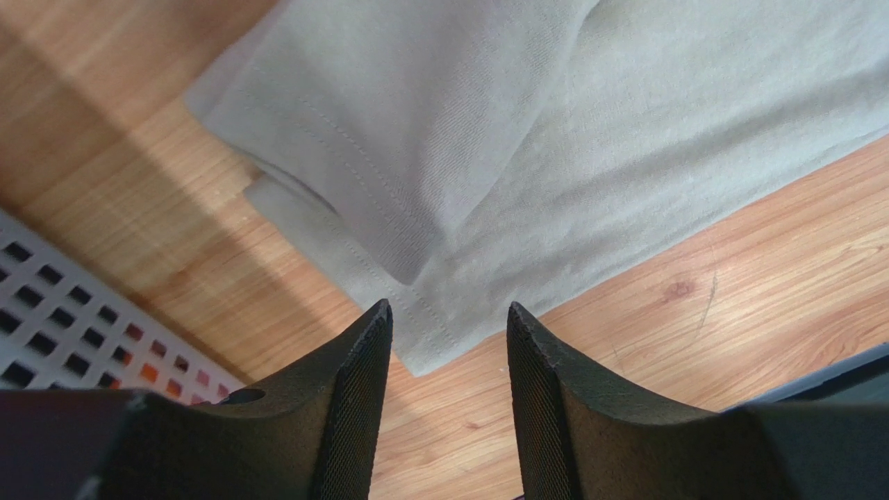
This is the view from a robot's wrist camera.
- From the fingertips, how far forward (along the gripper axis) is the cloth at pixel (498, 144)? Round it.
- Approximately 4 cm.
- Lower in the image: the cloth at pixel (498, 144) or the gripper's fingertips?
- The gripper's fingertips.
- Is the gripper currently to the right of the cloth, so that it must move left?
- no
